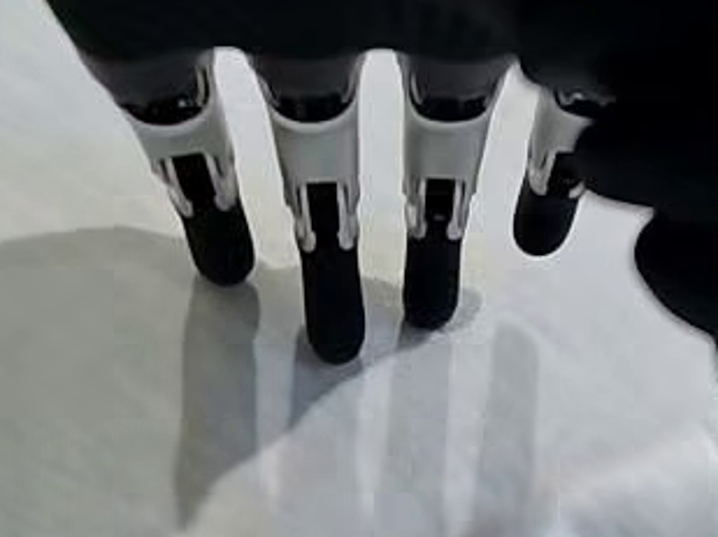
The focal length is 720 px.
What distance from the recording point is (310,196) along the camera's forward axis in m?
0.138

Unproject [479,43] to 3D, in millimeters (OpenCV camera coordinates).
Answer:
(14, -25, 89)

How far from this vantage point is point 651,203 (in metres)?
0.069

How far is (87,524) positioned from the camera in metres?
0.135

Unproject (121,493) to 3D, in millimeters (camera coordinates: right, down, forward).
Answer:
(-46, 43, 139)

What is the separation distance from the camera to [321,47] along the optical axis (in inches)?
3.74

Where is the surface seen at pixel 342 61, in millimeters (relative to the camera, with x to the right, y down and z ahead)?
(-2, -25, 100)

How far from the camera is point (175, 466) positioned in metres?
0.145

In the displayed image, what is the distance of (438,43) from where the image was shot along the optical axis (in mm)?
92

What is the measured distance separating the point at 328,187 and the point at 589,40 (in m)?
0.075

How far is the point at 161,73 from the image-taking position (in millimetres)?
108

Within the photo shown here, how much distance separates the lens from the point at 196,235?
0.560 feet

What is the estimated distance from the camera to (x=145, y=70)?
0.348ft
